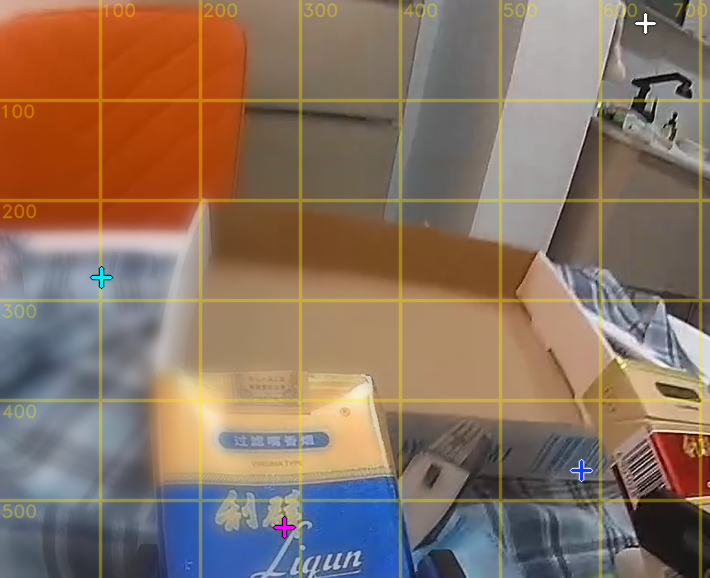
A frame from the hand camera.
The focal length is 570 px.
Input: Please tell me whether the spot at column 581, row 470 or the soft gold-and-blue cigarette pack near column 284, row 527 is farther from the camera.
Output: spot at column 581, row 470
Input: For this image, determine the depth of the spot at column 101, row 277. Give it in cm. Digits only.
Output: 33.8
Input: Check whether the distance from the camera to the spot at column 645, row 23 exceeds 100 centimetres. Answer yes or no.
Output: Yes
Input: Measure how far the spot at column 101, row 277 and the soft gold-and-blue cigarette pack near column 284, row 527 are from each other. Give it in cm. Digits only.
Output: 28.4
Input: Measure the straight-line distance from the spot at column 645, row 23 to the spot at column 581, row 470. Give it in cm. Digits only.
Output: 186.7
